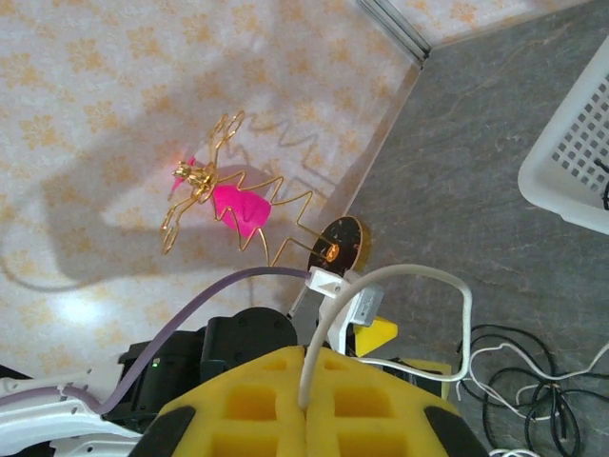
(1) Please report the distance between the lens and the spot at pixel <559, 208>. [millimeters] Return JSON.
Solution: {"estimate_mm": 305}
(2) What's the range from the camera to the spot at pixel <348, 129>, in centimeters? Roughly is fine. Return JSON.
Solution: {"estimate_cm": 81}
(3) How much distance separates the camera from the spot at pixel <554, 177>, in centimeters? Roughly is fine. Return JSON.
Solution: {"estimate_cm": 35}
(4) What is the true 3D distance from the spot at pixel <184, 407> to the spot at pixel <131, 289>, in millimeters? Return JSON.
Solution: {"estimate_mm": 713}
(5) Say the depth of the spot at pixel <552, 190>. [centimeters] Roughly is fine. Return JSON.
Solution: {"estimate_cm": 33}
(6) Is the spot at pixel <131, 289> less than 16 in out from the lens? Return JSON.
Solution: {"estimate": false}
